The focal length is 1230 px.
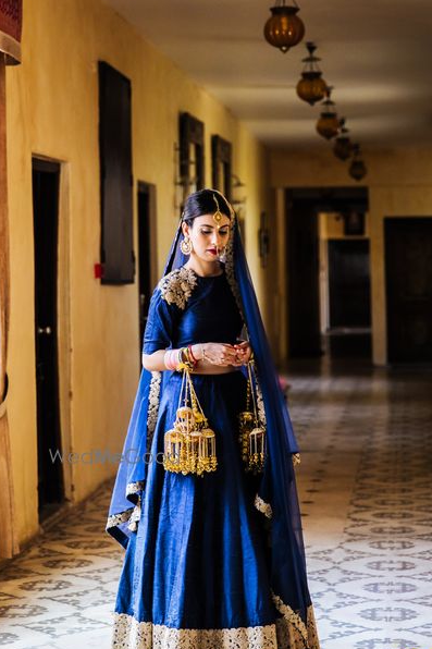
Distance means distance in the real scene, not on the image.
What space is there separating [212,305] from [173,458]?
578 millimetres

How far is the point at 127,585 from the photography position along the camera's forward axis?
176 inches

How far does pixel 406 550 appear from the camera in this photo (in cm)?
655

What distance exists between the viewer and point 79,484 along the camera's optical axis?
801 centimetres

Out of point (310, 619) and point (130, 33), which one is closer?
point (310, 619)

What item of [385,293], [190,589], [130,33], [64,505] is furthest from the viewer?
[385,293]

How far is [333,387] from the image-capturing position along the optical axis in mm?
16366

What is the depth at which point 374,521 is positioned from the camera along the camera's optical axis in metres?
7.37

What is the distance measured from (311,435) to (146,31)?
3.96m

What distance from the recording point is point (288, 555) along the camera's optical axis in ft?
14.3

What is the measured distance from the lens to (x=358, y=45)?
1074 centimetres

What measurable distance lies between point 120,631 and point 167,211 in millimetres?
7060

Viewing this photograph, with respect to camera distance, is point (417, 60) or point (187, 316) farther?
point (417, 60)

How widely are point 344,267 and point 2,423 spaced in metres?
28.7

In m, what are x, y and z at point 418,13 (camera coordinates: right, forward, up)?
(1.54, 9.39, 2.36)

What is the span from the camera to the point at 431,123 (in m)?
16.7

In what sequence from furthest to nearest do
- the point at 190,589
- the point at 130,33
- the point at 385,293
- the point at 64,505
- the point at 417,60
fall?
the point at 385,293, the point at 417,60, the point at 130,33, the point at 64,505, the point at 190,589

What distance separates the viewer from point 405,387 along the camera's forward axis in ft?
52.9

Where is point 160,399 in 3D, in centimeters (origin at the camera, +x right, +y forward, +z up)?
(-20, 453, -27)

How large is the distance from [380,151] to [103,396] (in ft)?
40.5

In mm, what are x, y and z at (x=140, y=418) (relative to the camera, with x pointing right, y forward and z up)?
(-276, 4523, -346)

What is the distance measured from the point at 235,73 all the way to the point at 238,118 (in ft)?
11.7

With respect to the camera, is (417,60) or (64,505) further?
(417,60)
